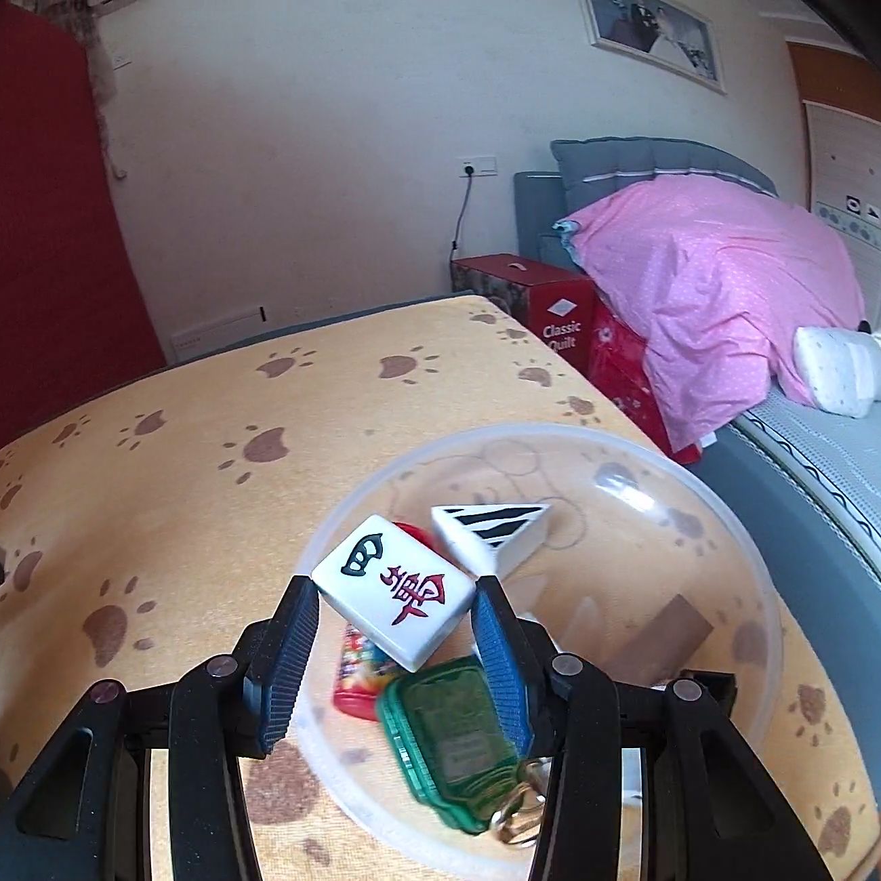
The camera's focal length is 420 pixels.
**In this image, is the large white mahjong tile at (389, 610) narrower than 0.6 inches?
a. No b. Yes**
a. No

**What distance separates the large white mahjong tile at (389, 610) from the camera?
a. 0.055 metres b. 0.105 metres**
b. 0.105 metres

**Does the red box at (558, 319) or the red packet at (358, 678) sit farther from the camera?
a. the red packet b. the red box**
b. the red box

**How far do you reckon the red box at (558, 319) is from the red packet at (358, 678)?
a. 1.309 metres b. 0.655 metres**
a. 1.309 metres

